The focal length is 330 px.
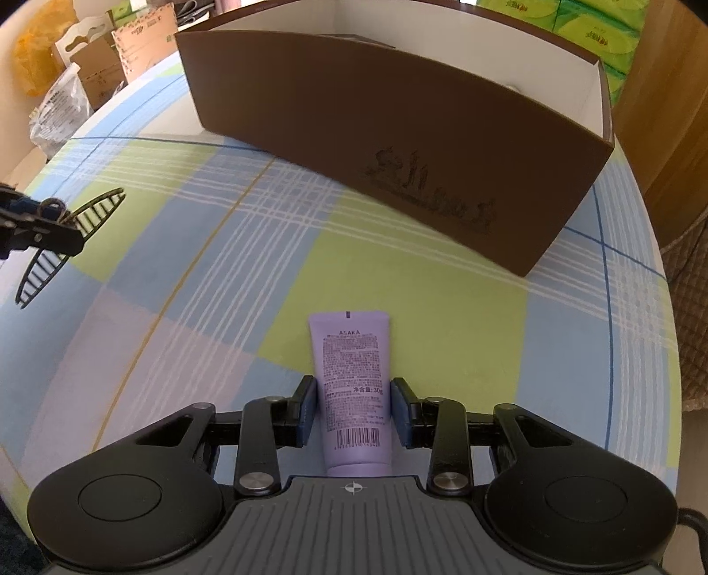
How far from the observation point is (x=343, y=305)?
200 mm

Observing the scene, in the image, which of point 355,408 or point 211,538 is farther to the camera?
point 355,408

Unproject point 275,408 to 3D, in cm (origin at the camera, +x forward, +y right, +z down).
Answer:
(9.4, -2.3, 3.1)

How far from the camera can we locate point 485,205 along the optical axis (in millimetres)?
183

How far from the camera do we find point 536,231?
172 mm

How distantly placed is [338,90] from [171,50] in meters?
1.393

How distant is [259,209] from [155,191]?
118mm

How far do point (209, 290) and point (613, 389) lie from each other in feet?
0.929

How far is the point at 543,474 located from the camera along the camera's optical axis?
0.053 m

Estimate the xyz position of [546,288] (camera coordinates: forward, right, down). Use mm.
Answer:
(206, 137, -12)

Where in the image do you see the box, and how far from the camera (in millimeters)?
(398, 132), 178 millimeters

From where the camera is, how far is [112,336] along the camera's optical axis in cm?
18.8

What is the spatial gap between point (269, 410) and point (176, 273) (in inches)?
6.66

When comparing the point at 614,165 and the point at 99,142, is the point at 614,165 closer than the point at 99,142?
Yes

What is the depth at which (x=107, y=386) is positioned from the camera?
0.559ft

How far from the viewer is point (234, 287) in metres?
0.207

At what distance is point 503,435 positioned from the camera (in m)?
0.075

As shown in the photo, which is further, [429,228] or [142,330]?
[429,228]
